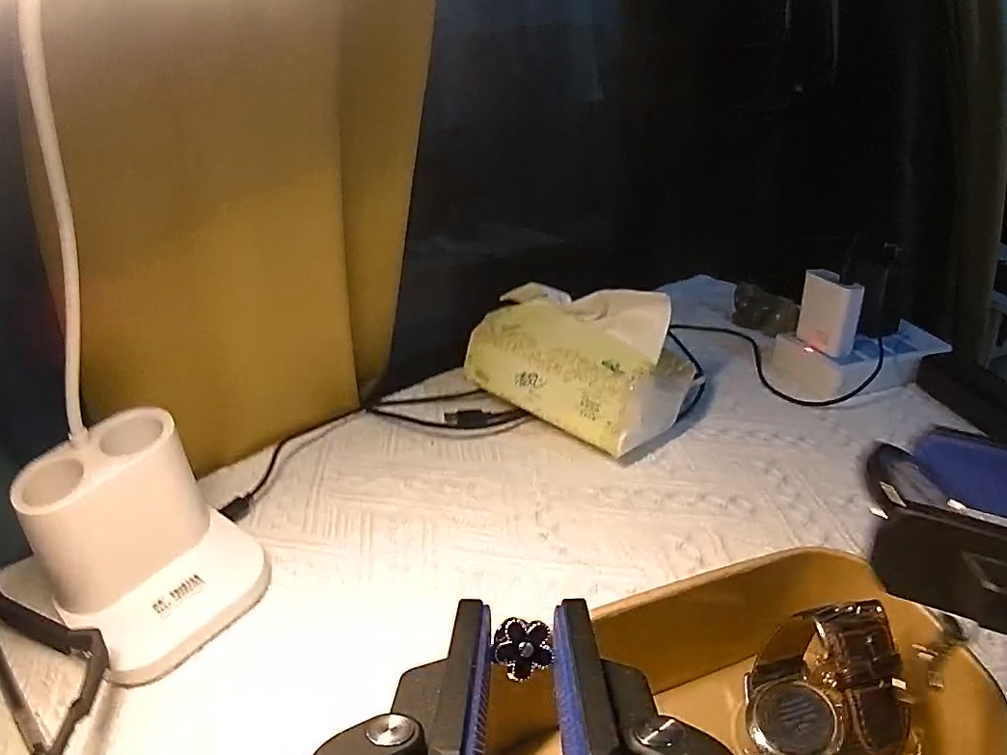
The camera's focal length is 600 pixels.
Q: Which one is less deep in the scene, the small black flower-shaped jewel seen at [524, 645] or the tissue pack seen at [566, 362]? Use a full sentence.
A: Of the tissue pack seen at [566, 362] and the small black flower-shaped jewel seen at [524, 645], the one nearer the lens is the small black flower-shaped jewel.
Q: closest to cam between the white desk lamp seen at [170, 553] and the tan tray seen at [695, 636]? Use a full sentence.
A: Of the white desk lamp seen at [170, 553] and the tan tray seen at [695, 636], the one in front from the camera's view is the tan tray.
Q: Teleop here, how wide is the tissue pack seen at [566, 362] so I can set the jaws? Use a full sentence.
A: The tissue pack seen at [566, 362] has a width of 8.7 centimetres.
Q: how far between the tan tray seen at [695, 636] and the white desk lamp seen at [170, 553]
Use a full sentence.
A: A straight line from the tan tray seen at [695, 636] to the white desk lamp seen at [170, 553] would be 23.2 centimetres long.
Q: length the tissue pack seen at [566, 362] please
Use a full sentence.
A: Measured end to end, the tissue pack seen at [566, 362] is approximately 12.5 centimetres.
